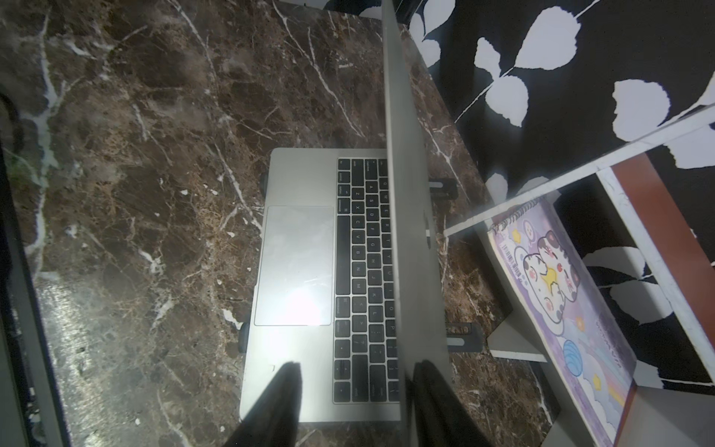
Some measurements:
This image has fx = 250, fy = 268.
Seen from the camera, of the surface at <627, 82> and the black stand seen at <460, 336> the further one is the surface at <627, 82>.
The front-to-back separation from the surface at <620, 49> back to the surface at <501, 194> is 195 mm.
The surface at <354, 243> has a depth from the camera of 317 mm.
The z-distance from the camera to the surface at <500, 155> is 561 mm.
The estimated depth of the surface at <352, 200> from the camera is 335 mm.
